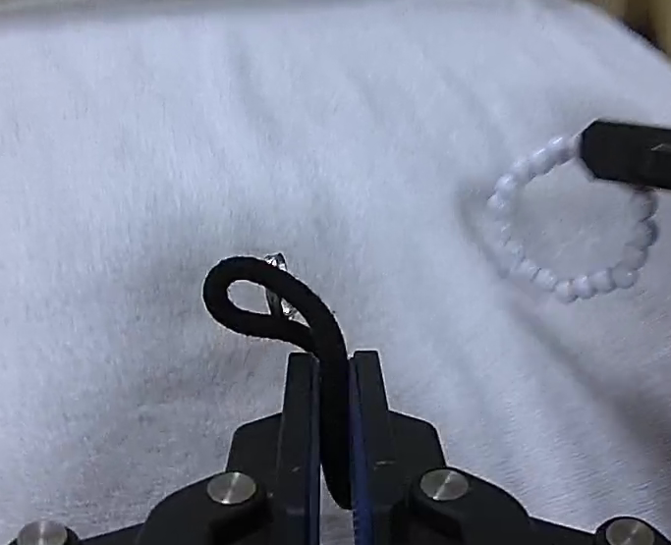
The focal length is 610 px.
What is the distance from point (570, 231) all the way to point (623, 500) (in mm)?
130

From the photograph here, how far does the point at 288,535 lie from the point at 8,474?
12.5 centimetres

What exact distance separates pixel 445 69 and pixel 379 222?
13.6 centimetres

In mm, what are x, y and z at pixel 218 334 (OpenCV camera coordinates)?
(-39, 21, 200)

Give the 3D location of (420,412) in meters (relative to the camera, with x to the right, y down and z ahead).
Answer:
(0.029, 0.048, 0.199)

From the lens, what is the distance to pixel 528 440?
203 mm

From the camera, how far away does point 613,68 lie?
0.389 m

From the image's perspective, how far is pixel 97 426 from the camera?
172 millimetres

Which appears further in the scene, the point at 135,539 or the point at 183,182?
the point at 183,182

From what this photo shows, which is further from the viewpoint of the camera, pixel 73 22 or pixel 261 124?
pixel 73 22

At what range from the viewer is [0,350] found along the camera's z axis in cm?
17.7

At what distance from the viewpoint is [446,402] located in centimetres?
20.4

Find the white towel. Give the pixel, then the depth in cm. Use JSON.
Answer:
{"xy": [128, 180], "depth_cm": 23.1}

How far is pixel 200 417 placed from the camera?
182 millimetres

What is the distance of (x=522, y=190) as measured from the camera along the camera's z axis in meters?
0.284

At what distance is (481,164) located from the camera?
0.288m

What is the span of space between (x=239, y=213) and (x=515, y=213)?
127mm

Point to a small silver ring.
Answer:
(274, 300)

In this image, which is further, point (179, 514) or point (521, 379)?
point (521, 379)
